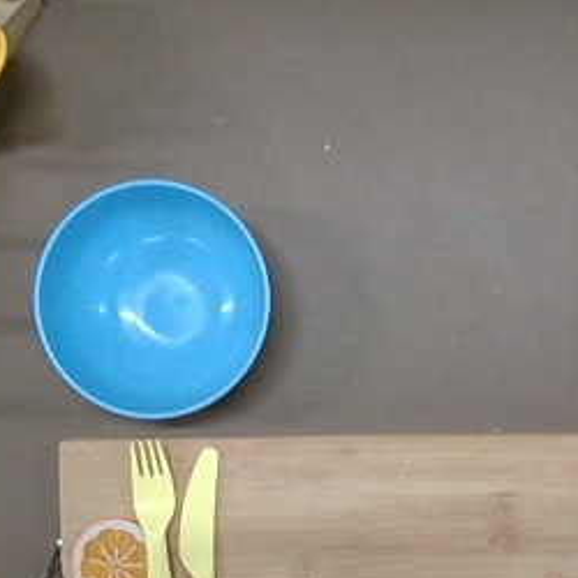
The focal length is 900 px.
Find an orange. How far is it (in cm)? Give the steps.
Position in the image: (107, 565)
Opposite edges: (72, 565), (146, 565)
Apparent size = 146 - 72 = 74 px
Actual size ≈ 4.6 cm
Depth = focal length · actual size / apparent size = 900 · 4.6 / 74 = 55.9 cm
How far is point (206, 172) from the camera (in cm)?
55.4
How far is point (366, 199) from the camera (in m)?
0.553
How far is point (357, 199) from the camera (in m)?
0.553
